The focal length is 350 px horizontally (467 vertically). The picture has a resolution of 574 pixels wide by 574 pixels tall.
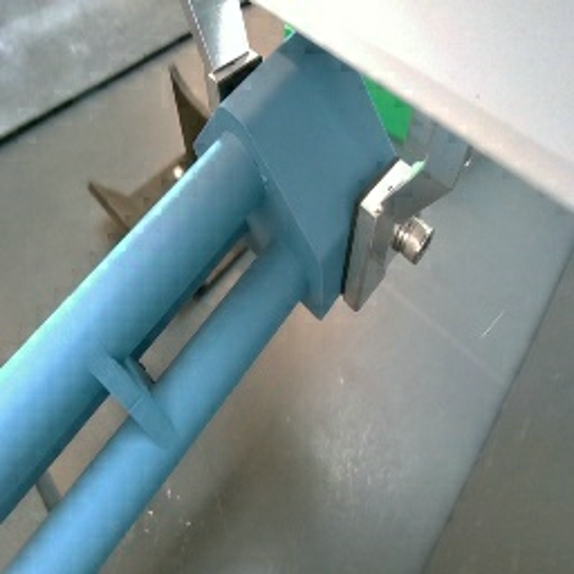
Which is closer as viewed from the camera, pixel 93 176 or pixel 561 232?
pixel 561 232

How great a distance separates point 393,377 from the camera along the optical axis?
0.819ft

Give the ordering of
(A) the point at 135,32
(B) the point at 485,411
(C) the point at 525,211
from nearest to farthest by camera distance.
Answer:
(B) the point at 485,411 → (C) the point at 525,211 → (A) the point at 135,32

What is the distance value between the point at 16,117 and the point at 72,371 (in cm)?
41.6

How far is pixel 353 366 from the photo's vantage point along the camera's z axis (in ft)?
0.835

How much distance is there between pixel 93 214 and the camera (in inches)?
13.20

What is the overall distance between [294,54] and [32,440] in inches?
4.59

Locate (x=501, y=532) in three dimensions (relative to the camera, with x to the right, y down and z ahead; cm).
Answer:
(11.3, 9.4, 17.7)

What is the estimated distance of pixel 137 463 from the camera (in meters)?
0.102

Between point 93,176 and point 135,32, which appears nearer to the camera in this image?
point 93,176

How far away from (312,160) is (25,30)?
0.457 m

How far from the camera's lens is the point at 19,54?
1.296 feet

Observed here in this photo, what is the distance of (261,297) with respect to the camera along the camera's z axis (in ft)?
0.393

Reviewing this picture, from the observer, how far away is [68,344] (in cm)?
9.2

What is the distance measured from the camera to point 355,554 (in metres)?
0.199

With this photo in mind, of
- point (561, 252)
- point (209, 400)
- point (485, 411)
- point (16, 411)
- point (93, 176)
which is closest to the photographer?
point (16, 411)

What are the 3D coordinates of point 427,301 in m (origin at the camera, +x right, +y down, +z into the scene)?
(0.117, 0.009, 0.279)

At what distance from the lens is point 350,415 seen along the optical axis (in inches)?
9.35

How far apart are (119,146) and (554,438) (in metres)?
0.421

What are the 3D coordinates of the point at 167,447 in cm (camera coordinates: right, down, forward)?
(-3.4, 3.6, 10.4)

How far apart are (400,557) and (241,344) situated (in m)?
0.154
